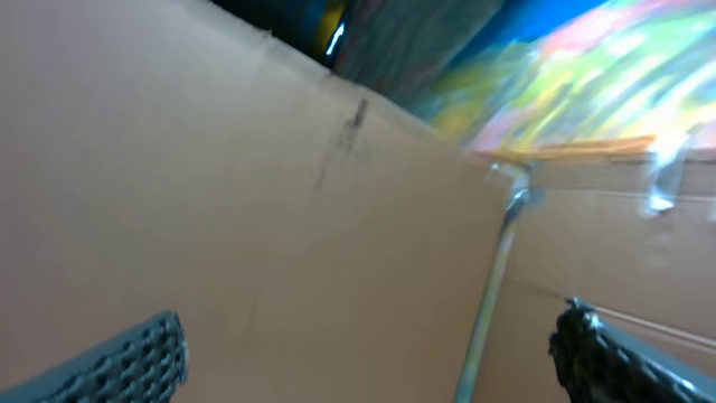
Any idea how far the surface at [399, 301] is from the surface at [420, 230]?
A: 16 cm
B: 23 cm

A

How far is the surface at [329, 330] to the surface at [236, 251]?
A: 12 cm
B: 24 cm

B

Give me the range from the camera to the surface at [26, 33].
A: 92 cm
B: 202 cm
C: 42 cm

C

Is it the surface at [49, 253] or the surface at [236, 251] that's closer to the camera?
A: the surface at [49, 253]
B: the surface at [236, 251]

A

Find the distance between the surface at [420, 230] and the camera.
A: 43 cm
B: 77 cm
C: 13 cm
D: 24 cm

B

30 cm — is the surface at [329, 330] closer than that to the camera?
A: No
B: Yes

A

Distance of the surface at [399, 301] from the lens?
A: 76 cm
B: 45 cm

A

